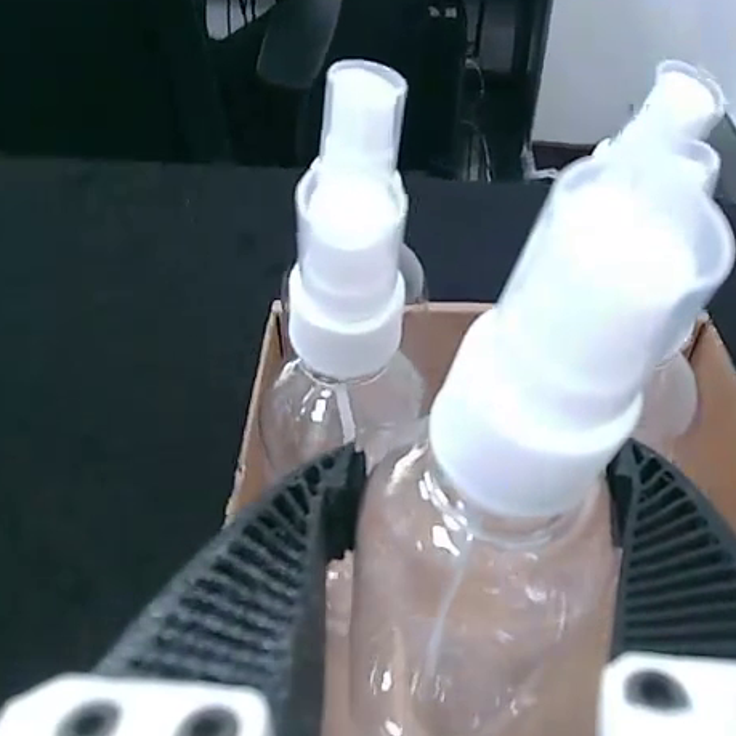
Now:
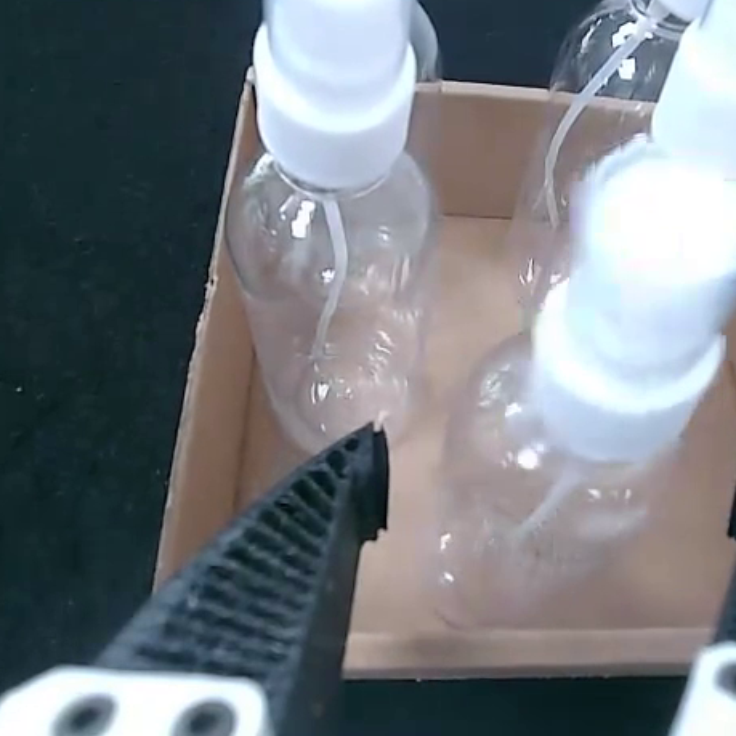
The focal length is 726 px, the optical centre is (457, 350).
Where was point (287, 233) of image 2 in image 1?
[308, 418]
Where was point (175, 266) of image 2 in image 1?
[201, 467]
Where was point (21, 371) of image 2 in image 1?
[60, 568]
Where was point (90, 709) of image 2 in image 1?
on the gripper
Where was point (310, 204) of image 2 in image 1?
[326, 392]
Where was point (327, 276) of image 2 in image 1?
hidden
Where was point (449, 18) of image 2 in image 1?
[434, 250]
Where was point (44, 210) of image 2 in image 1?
[87, 426]
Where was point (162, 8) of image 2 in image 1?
[195, 256]
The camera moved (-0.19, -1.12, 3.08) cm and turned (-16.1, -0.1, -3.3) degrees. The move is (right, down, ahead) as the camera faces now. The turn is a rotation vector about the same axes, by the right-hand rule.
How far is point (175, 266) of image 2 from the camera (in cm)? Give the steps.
Same point in image 1: (201, 467)
Lens distortion: small
With the camera's turn undone = (201, 467) rotated by (16.1, 0.1, 3.3) degrees = (203, 247)
Disparity in x = 203 - 175 = 28 px
Pixels from centre = 203 - 457 = -254 px
Depth = (focal length * move right - pixels from centre * move ahead) / disparity = (726 * (-0.19) - (-254) * 3.08) / 28 = (-137.94 - (-782.32)) / 28 = 644.38 / 28 = 23.0 cm
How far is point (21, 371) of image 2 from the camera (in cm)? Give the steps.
Same point in image 1: (60, 568)
Lens distortion: small
With the camera's turn undone = (60, 568) rotated by (16.1, 0.1, 3.3) degrees = (71, 336)
Disparity in x = 71 - 21 = 50 px
Pixels from centre = 71 - 457 = -386 px
Depth = (focal length * move right - pixels from centre * move ahead) / disparity = (726 * (-0.19) - (-386) * 3.08) / 50 = (-137.94 - (-1188.88)) / 50 = 1050.94 / 50 = 21.0 cm
